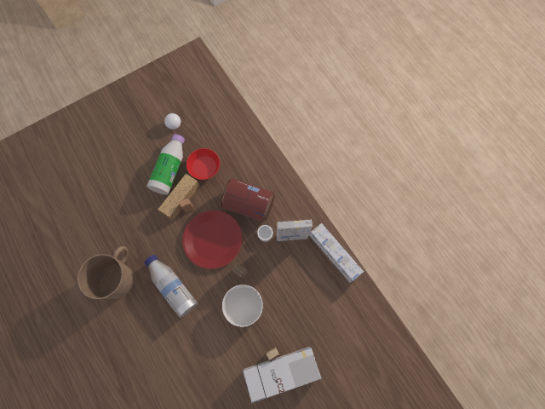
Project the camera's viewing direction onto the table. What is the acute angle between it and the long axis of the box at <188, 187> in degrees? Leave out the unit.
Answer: 33
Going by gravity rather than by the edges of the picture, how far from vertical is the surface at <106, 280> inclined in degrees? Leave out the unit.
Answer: 90
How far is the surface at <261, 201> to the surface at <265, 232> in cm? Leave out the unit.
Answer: 8.9
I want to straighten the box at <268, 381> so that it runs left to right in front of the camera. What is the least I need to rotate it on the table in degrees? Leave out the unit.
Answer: 18
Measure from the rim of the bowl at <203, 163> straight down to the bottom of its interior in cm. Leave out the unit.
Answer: 2.1
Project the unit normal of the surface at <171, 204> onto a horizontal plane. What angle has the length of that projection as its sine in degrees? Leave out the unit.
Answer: 1
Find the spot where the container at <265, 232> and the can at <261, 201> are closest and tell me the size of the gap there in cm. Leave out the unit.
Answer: 0.7
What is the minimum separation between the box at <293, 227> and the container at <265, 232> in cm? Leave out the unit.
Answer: 0.9
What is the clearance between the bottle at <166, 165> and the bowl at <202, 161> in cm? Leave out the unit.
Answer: 1.4
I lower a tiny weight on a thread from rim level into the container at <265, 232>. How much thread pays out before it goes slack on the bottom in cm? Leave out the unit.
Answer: 1.8
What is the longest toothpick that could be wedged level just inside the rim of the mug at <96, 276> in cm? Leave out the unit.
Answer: 8.9
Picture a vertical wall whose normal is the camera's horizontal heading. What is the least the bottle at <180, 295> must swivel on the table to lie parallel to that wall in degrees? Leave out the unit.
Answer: 50
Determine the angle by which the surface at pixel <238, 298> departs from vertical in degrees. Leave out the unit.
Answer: 90
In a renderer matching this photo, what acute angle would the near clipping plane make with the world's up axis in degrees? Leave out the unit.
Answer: 73
